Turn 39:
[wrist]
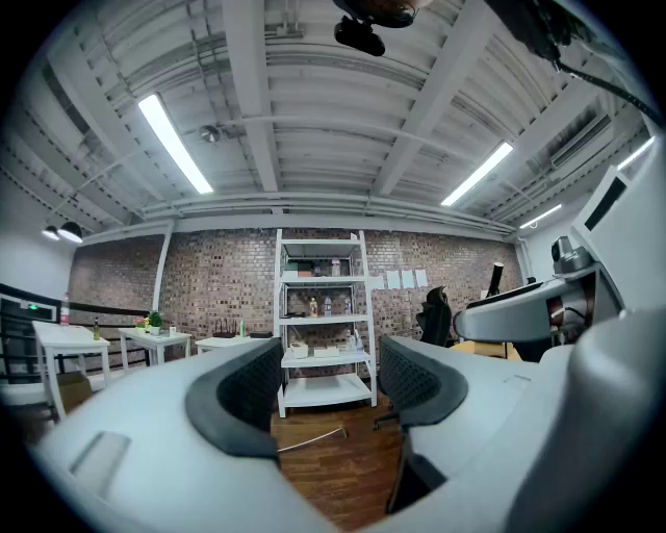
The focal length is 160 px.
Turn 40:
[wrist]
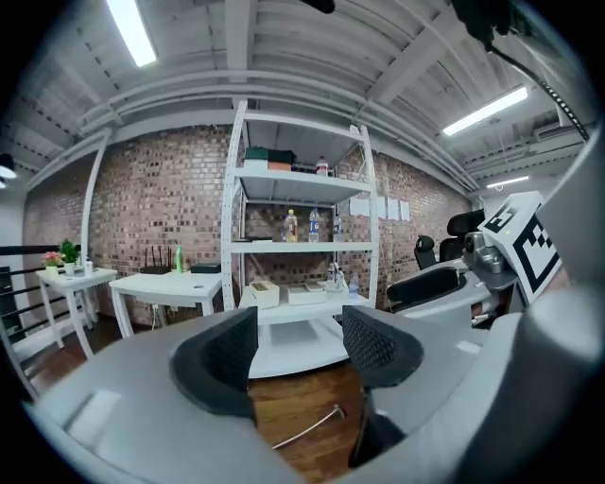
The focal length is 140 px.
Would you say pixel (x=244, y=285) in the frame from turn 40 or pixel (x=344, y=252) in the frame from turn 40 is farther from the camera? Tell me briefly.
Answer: Pixel (x=344, y=252) in the frame from turn 40 is further away.
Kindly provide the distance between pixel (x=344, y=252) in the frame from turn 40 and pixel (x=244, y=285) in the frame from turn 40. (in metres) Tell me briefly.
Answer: It's about 1.10m.
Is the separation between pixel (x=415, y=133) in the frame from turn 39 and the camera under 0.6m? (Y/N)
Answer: N
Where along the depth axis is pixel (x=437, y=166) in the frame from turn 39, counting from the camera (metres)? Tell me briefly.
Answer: About 1.92m.
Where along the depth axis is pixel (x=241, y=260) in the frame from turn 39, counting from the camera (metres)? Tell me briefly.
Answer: Close to 2.15m.
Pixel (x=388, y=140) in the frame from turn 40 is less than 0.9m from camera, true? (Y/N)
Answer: N
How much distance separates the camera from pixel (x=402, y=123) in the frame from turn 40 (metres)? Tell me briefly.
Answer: The camera is 1.29m from pixel (x=402, y=123) in the frame from turn 40.
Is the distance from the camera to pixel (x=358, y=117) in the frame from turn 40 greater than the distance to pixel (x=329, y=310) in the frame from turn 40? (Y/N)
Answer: Y
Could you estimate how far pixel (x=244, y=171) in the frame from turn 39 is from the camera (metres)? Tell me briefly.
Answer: 1.90m from the camera.
